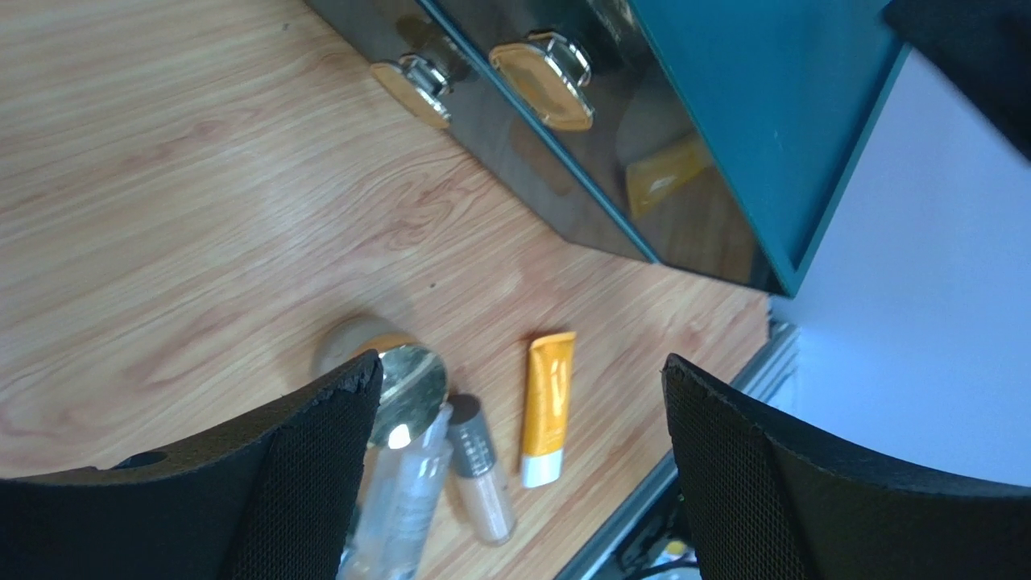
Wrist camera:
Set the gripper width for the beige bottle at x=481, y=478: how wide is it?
2.7 centimetres
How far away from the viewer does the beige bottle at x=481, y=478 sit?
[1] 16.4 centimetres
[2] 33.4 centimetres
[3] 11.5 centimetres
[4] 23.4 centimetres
2
